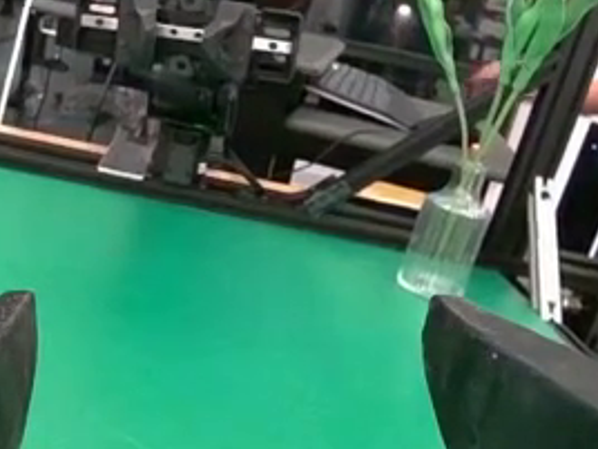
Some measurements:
Give me the depth of point [242, 59].

57.5cm

From the camera, how far is point [536, 264]?

76.3cm

What's the distance from my viewpoint to point [496, 150]?

67.6cm

camera to point [427, 235] distance pls

69.3cm

Okay, point [235, 135] versus point [177, 289]: which one's closer to the camera?

point [177, 289]

Report the depth value at point [215, 101].

73.0cm

What is the distance between point [235, 135] and point [496, 150], measured point to point?

48.5cm

